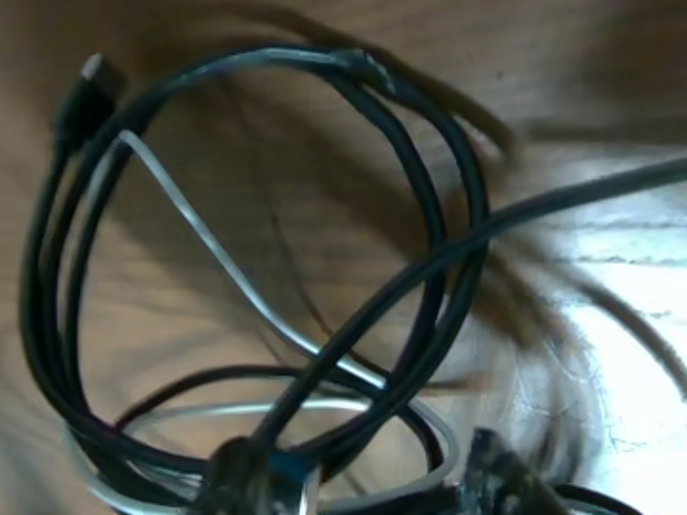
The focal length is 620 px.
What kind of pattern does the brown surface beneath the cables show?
It shows a streaky, wood-like grain.
Give me the range from the camera to the point at [401, 124].
~151mm
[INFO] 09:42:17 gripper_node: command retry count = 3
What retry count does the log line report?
3 retries
Which one is more in the foreground, the point at [250, 361] or the point at [249, 494]?
The point at [249, 494]
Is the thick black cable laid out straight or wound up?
Most of it is wound into loose loops.
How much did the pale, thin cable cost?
The photo can't show that.
How far off is the point at [447, 182] from whoever took this picture?
~150mm
Give me the depth of the spot at [94, 81].
~201mm
